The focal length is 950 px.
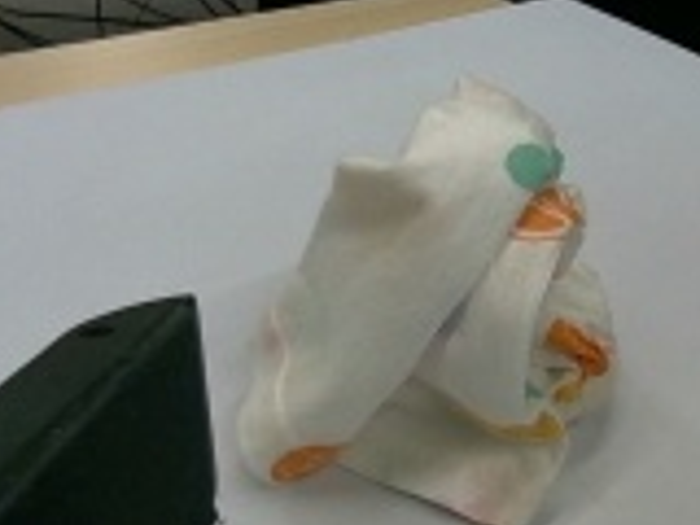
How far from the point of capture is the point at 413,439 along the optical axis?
0.919 ft

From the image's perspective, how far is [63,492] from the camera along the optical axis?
75 mm

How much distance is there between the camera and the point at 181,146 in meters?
0.45

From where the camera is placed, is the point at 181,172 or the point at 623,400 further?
the point at 181,172

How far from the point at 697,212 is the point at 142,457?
392mm

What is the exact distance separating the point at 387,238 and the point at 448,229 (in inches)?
0.68

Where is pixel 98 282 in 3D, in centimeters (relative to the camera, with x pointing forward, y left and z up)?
(36.3, 8.7, -0.7)

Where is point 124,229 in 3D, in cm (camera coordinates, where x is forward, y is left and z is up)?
(39.3, 8.5, 1.3)

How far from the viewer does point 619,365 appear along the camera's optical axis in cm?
33.8

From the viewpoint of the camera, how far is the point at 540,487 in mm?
268

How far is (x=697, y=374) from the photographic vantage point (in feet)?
1.10

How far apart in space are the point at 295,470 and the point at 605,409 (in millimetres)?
111

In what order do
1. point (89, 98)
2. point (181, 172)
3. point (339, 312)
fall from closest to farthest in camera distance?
point (339, 312), point (181, 172), point (89, 98)

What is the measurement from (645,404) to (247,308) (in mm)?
147

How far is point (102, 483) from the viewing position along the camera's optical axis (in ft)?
0.26

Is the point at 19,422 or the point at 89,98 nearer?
the point at 19,422

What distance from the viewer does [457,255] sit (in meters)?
0.24
